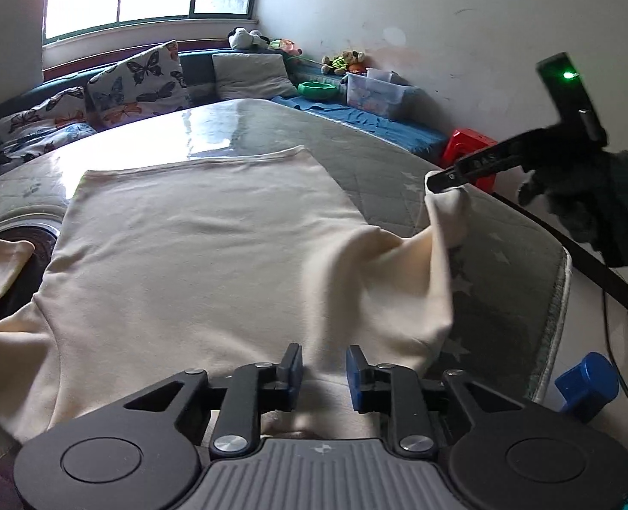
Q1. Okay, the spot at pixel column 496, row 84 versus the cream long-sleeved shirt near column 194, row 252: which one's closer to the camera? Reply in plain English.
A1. It looks like the cream long-sleeved shirt near column 194, row 252 is nearer.

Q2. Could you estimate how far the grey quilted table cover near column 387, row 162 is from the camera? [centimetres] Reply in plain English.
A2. Approximately 42.7 cm.

